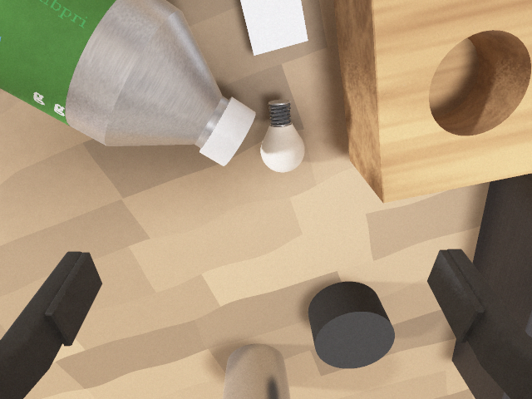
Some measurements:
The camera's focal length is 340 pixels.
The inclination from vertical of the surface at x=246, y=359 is 3°.
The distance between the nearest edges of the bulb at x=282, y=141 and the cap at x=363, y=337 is 0.102 meters.
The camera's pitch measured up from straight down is 26°.
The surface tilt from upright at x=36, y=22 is 78°.
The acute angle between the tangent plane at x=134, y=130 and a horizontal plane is 42°.
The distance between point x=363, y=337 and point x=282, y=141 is 0.148 meters.
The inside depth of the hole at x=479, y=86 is 0.033 meters.
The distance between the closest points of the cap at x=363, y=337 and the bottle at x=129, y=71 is 0.128 meters.
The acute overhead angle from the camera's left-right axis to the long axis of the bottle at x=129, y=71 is 34°.
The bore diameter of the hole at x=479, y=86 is 0.040 meters.
